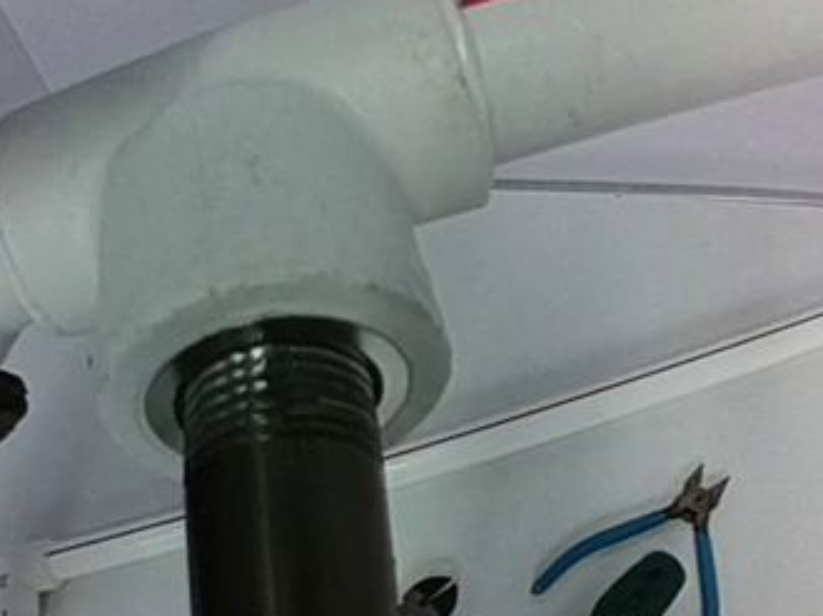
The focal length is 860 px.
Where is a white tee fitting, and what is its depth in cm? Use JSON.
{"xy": [253, 205], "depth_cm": 8.5}
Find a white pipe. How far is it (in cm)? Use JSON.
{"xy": [642, 31], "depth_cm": 9.9}
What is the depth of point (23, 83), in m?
0.69
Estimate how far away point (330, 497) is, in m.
0.08
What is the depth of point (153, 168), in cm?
9.3
